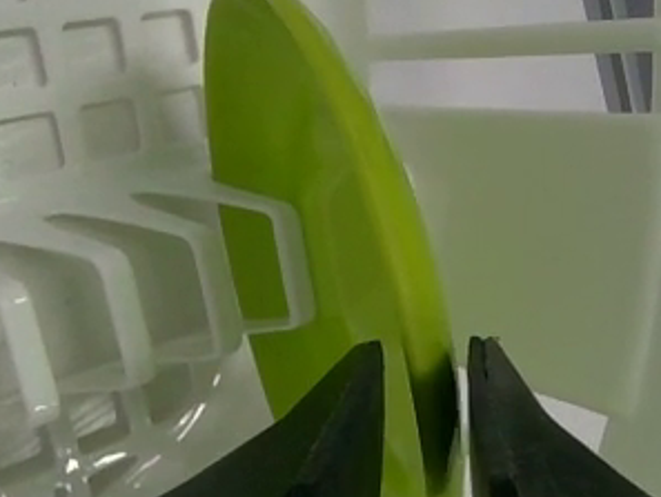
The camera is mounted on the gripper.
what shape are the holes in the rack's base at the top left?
they're roughly rectangular with rounded corners.
What is the depth value of the spot at pixel (132, 166)? Tell me briefly.
Approximately 24.4 cm.
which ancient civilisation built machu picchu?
the inca
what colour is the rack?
white
Is it more than 50 cm from the camera to the spot at pixel (176, 219)? Write 1 for yes and 0 for no.
0
Of the spot at pixel (377, 41) and the lime green plate at (323, 208), which sits deeper in the scene? Answer in a sentence.
The spot at pixel (377, 41) is more distant.
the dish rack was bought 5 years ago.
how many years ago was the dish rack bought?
it was bought 5 years ago.
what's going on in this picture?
a dark two-fingered gripper is at the edge of a bright green plate that's standing up in a white dish rack.
What distance separates the spot at pixel (381, 420) from the camera? Answer in a sentence.
It's roughly 14.4 cm from the lens.
